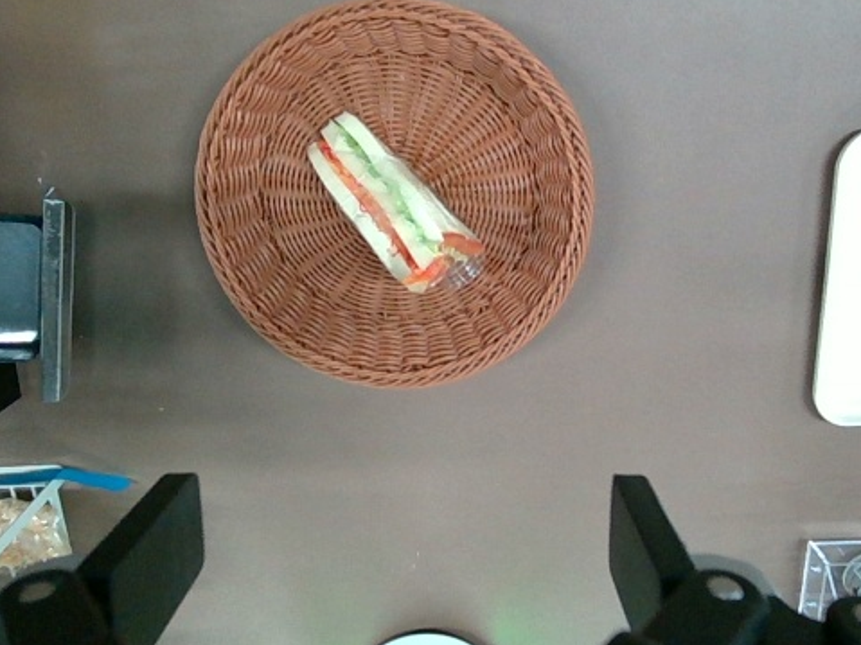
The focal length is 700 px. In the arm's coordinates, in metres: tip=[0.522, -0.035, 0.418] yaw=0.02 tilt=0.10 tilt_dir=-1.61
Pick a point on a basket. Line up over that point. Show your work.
Basket: at (441, 81)
Spot straight below the gripper: (444, 215)
Offset right in the image ≈ -0.002 m
Offset up in the image ≈ 0.087 m
Image right, in the arm's axes = (cos(yaw), sin(yaw)) = (cos(0.02), sin(0.02)) = (1.000, 0.020)
Image up, in the arm's axes = (-sin(yaw), cos(yaw)) = (-0.020, 1.000)
Move = offset right · image right + offset up · image up = -0.002 · (1.000, 0.020) + 0.087 · (-0.020, 1.000) = (-0.004, 0.087) m
Goal = tip + move = (0.522, -0.035) + (-0.004, 0.087) = (0.518, 0.052) m
Length of the move = √((-0.004)² + 0.087²) = 0.087 m
Lined up to begin with (within 0.02 m)? 0.087 ≥ 0.02, so no
